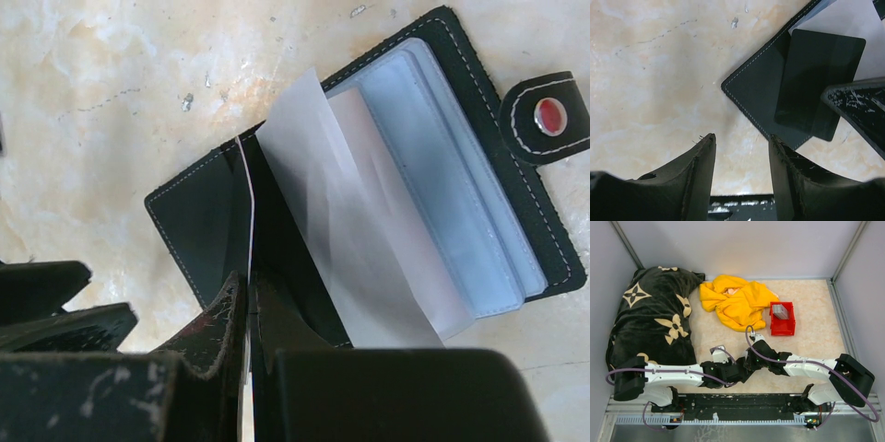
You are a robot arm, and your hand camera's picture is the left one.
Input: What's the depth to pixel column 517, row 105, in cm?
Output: 11.7 cm.
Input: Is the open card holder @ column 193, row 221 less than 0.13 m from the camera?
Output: No.
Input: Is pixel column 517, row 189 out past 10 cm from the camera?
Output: Yes.
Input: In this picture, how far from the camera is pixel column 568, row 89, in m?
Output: 0.120 m.
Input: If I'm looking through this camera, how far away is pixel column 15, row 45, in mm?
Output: 226 mm.
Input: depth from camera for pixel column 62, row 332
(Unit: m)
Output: 0.138 m.
